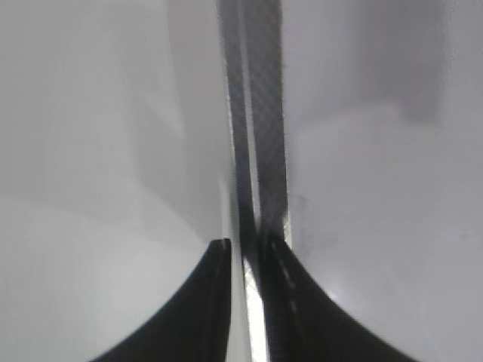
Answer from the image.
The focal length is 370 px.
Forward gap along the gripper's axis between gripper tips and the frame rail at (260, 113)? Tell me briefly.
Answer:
0.018 m ahead.
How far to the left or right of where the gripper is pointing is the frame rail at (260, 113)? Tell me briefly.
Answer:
0.003 m right, more or less.
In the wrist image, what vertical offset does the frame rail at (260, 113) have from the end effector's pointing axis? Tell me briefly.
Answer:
0.050 m up.
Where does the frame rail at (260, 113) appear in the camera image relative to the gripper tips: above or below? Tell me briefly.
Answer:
The frame rail at (260, 113) appears above the gripper tips in the camera image.
